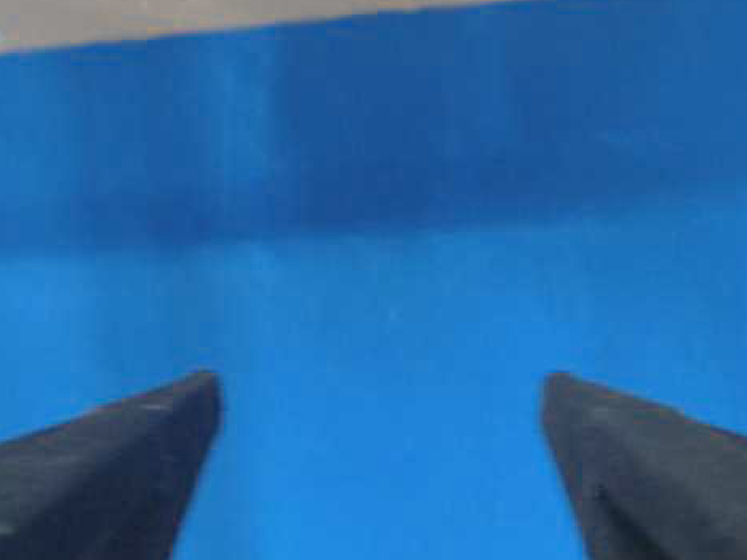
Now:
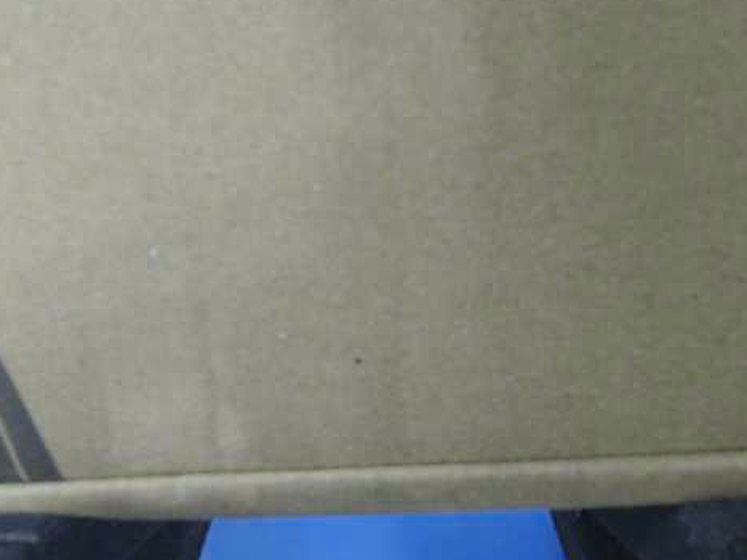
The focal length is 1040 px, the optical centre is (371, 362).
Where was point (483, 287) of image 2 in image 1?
out of view
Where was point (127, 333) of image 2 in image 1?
out of view
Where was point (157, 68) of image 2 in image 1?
out of view
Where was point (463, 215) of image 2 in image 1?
out of view
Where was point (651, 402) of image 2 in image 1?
out of view
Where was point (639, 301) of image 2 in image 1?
out of view
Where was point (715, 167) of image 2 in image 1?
out of view
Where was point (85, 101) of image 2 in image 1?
out of view
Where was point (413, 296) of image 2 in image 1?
out of view
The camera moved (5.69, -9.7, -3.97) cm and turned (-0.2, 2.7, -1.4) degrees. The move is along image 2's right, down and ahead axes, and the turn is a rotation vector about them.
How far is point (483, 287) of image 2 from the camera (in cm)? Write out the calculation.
In image 1: out of view, so can't triangulate
Estimated depth ≈ 9.0 cm
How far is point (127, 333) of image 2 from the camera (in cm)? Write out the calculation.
In image 1: out of view, so can't triangulate
Estimated depth ≈ 9.4 cm
